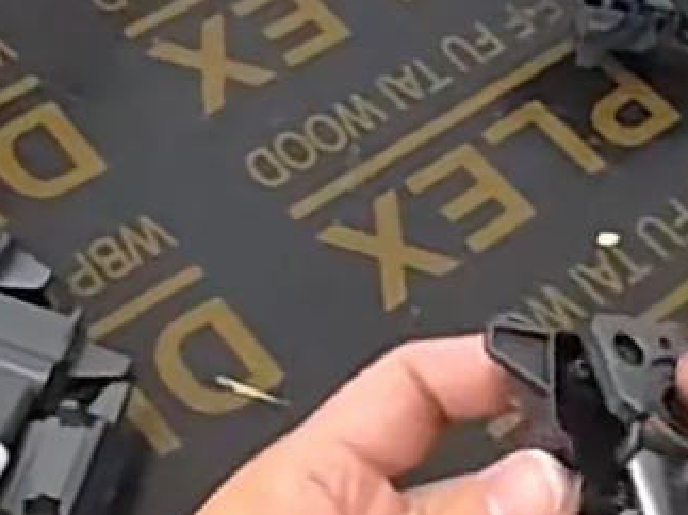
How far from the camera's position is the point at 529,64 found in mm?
470

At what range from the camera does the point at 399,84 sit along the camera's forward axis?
1.539ft

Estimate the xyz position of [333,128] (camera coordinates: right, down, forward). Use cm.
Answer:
(-0.3, -4.2, 46.0)

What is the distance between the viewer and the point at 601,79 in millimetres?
462

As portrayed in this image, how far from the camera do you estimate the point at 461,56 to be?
0.475 meters

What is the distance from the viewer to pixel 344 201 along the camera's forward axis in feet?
1.455

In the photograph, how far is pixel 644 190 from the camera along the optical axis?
437mm

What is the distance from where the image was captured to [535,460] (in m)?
0.259

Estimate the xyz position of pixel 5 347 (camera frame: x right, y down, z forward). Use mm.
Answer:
(-91, 25, 394)

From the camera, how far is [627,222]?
0.430 metres

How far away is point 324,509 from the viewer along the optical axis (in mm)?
287

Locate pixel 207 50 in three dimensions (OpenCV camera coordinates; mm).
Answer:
(-45, -69, 483)

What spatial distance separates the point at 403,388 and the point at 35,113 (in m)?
0.217
